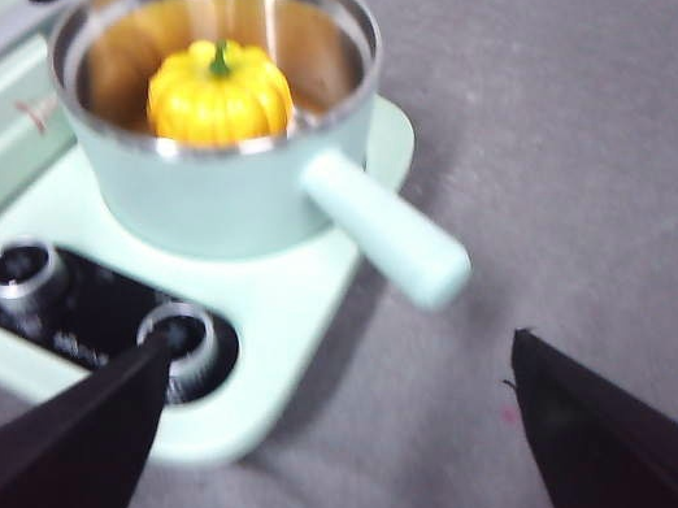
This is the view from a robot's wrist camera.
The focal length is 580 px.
the glossy ribbed pumpkin at [218, 94] from gripper fingertips: 221 mm.
